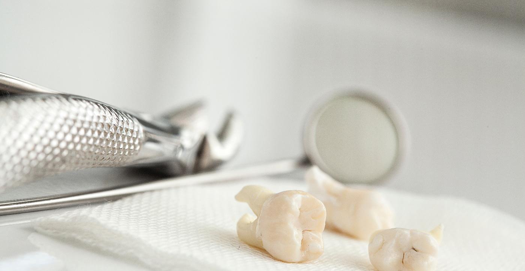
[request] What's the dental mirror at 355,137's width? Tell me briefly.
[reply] Just about 2.2 centimeters.
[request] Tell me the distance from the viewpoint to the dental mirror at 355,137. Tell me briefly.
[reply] The depth is 14.7 centimeters.
